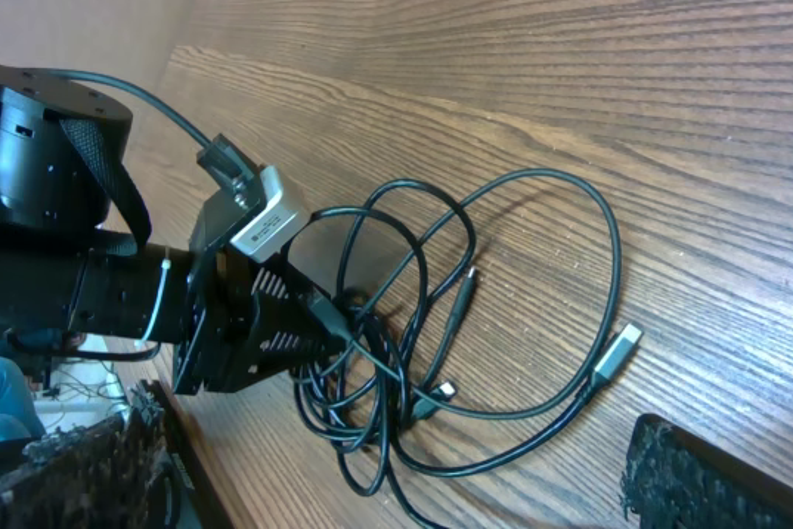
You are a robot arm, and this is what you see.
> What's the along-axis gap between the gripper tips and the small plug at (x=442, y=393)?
about 15 cm
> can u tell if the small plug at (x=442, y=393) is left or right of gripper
right
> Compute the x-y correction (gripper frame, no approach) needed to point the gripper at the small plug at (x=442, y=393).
right 2 cm, then down 12 cm
